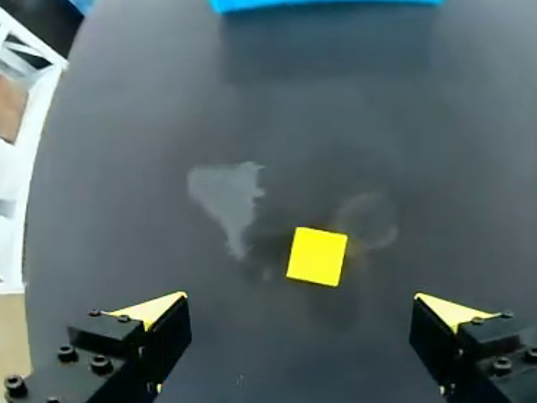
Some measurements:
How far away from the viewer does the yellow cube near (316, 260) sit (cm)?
17.5
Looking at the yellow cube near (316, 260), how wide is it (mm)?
30
